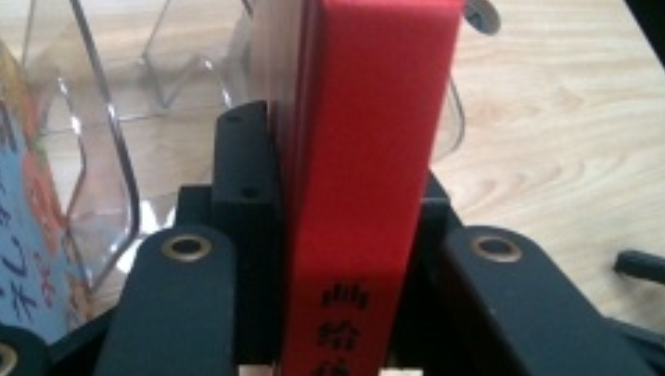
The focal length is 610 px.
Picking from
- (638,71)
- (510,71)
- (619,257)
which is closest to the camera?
(619,257)

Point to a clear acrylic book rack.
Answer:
[112, 45]

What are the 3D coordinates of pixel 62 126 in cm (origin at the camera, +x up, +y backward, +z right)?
(3.6, -33.6, -15.9)

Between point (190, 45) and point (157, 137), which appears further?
point (190, 45)

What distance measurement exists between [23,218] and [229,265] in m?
0.18

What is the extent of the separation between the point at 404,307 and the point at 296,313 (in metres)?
0.02

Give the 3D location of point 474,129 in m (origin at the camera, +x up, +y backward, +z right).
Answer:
(0.050, -0.525, 0.116)

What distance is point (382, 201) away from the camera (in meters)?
0.07

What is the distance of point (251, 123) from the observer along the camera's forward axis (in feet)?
0.36

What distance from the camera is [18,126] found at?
263 millimetres

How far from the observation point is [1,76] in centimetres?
25.8

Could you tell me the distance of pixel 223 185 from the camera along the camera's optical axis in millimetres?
85

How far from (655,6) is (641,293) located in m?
1.02

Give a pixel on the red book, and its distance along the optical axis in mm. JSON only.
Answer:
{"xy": [354, 188], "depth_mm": 65}

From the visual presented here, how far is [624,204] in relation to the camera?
58.9cm

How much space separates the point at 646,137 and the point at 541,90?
0.449 feet

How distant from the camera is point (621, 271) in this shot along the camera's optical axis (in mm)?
543

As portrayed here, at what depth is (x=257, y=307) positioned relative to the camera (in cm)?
8.3

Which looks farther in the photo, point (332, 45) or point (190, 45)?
point (190, 45)
